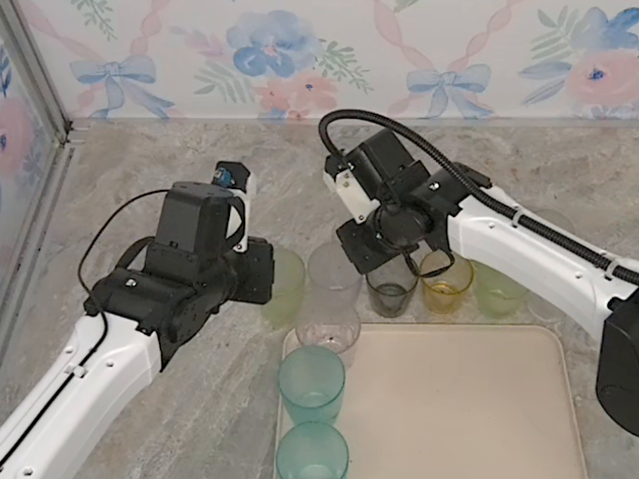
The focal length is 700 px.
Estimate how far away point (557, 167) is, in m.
1.196
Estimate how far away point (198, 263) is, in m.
0.620
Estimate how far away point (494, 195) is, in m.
0.669
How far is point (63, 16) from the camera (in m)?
1.111
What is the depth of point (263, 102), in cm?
125.5
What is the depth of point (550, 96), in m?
1.254
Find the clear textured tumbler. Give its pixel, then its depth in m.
(333, 323), 0.956 m
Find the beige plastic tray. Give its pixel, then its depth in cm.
(475, 431), 89.0 cm
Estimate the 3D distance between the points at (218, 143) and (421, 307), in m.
0.470
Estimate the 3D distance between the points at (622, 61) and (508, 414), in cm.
64.7
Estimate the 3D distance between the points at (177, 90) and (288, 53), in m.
0.217
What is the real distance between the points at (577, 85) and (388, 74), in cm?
33.6
